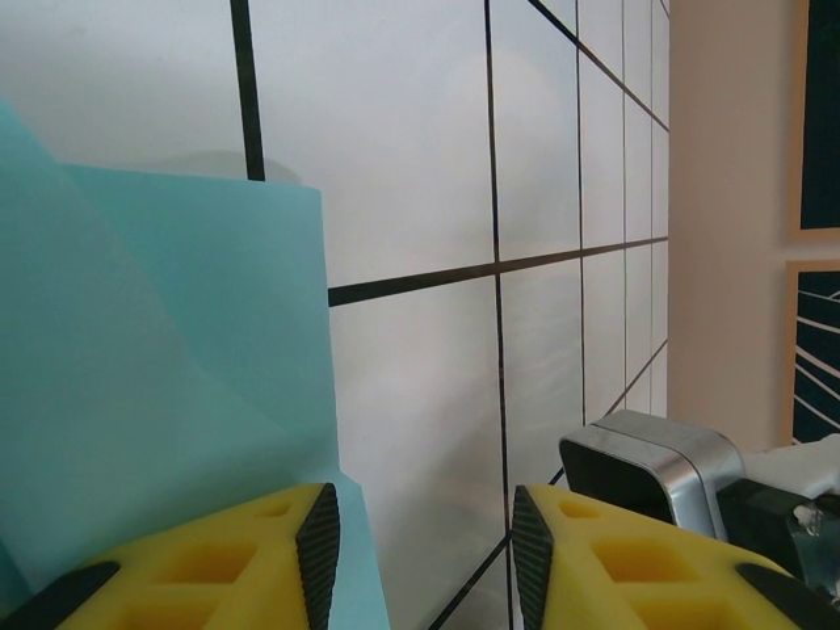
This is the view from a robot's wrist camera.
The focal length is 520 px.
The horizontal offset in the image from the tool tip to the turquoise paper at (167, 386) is 0.04 m to the left.
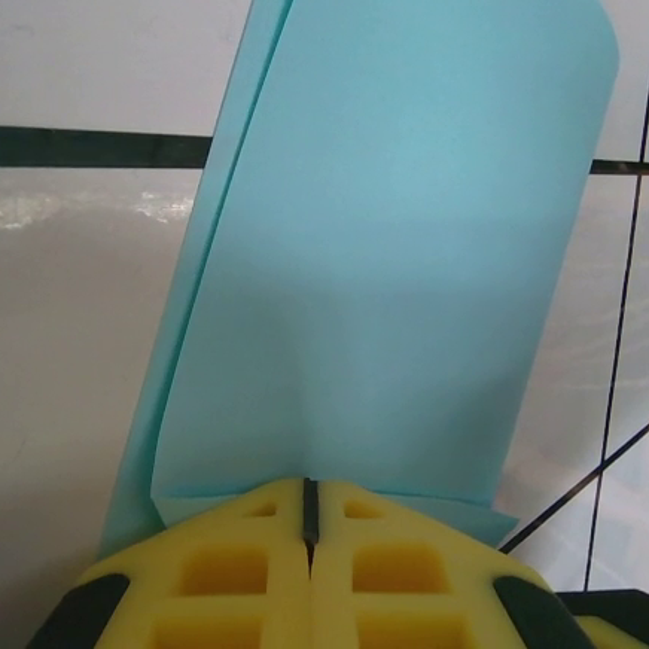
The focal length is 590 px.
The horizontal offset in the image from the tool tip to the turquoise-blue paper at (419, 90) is 0.02 m to the right.
